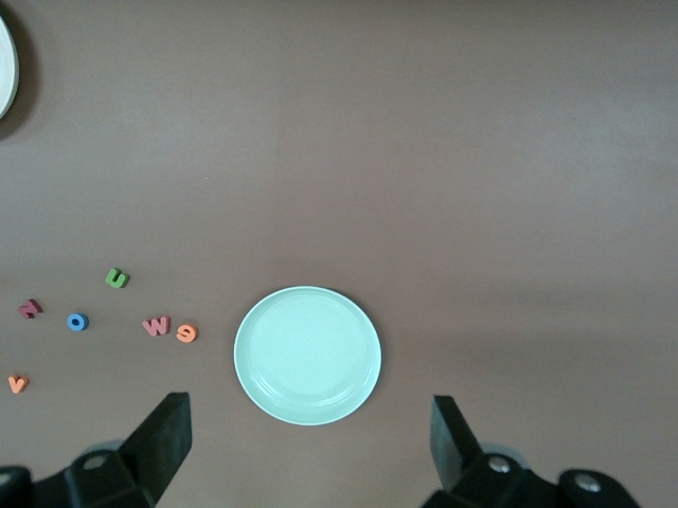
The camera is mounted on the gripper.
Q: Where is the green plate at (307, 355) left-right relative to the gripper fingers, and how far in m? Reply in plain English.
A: The lateral move that lines the hand up with the green plate is 0.032 m to the left.
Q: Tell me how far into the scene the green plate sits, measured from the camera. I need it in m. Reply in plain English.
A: Judging by eye, the green plate is 0.568 m from the camera.
